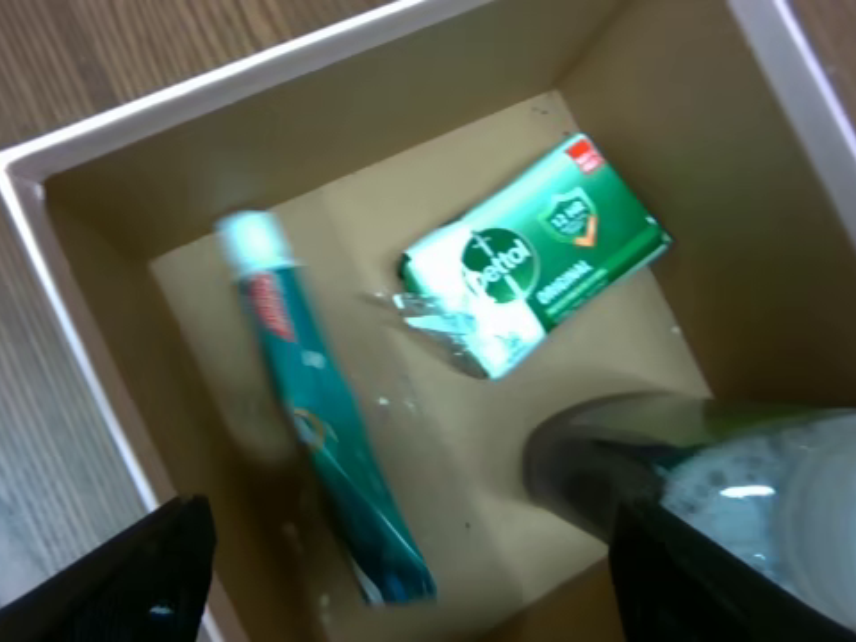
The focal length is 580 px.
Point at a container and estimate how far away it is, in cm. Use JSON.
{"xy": [359, 131], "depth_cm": 18.6}
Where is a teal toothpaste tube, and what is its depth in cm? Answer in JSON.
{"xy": [314, 393], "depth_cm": 19.4}
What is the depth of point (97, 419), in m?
0.206
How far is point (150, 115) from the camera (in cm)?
12.0
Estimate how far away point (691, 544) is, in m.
0.073
